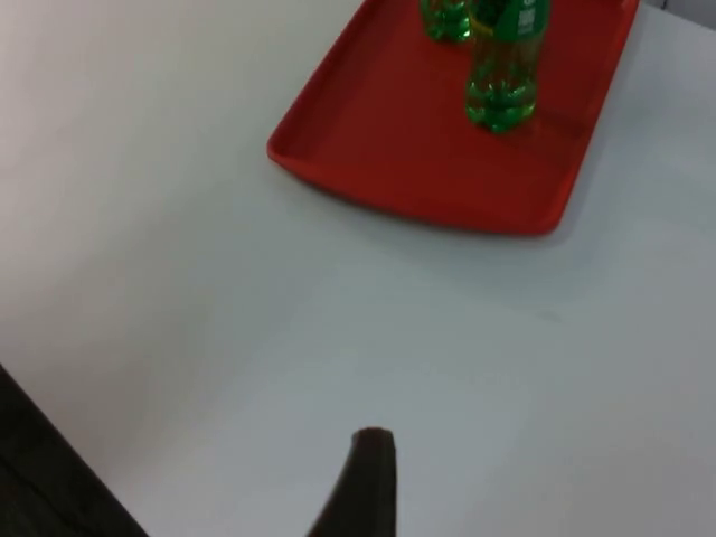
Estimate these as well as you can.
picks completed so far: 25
Q: Checking: how far is the tray at x=414, y=147 from my camera right now?
A: about 60.0 centimeters
Q: What's the distance from my viewpoint to the spot at pixel x=610, y=217?
A: about 54.3 centimeters
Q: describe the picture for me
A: A red tray holding green bottles sits on a white surface, with a dark gripper tip poking in at the bottom edge.
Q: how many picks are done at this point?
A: 25 picks
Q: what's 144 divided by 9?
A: 16
Q: Figure out the depth difference between the spot at pixel x=653, y=74 and the closer spot at pixel x=171, y=432
A: about 16.1 centimeters
Q: Say the depth of the point at x=509, y=57.
A: about 53.8 centimeters
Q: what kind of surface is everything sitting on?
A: It's a plain, smooth white surface, like a tabletop.
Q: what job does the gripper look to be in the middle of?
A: It's not clear from one frame, but it may involve moving bottles to or from a tray.
